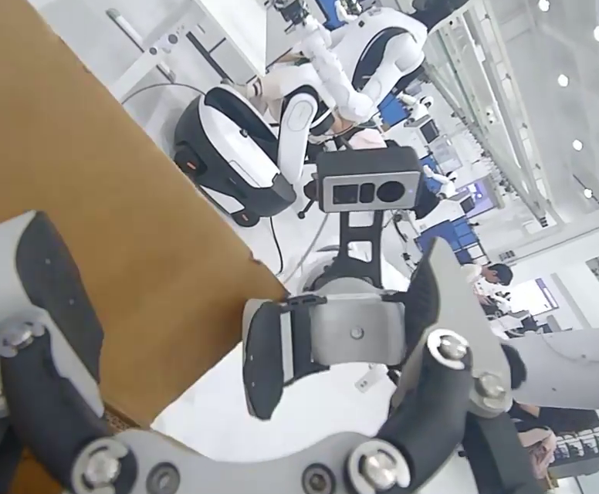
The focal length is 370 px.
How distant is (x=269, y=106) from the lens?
6.661 ft

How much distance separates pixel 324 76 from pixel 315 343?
126.7 cm

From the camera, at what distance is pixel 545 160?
7.397m

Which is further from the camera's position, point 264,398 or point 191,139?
point 191,139

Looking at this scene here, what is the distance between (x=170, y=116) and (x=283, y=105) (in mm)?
633

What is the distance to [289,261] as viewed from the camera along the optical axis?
2.394 metres

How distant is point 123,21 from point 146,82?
1.184 feet

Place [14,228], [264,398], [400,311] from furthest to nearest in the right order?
[400,311] → [264,398] → [14,228]

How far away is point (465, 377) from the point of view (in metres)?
0.085

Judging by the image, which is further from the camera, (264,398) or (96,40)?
(96,40)

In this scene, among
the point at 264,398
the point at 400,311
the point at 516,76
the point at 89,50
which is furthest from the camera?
the point at 516,76

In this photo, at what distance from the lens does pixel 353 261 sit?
0.307 meters

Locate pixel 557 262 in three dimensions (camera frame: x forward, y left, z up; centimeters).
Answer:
(689.7, -439.8, -26.5)

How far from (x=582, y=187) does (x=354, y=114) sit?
25.997 ft

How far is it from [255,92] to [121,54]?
0.759m

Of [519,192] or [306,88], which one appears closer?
[306,88]

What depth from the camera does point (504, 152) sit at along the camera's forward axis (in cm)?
737.4

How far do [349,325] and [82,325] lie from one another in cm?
16.8

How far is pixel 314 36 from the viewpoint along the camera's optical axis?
119.6cm

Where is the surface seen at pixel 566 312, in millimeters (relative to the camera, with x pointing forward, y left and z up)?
(6672, -4375, -1086)

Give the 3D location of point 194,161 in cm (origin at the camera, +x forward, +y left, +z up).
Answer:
(171.3, 49.8, 41.2)

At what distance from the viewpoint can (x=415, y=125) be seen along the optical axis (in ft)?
17.703

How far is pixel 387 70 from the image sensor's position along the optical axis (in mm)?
1401
